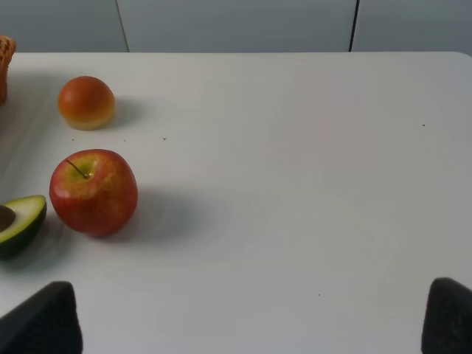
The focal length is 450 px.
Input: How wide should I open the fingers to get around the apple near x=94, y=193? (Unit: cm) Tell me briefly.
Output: A grasp on the apple near x=94, y=193 requires a jaw opening of about 7.5 cm.
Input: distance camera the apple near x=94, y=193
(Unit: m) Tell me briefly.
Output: The camera is separated from the apple near x=94, y=193 by 0.401 m.
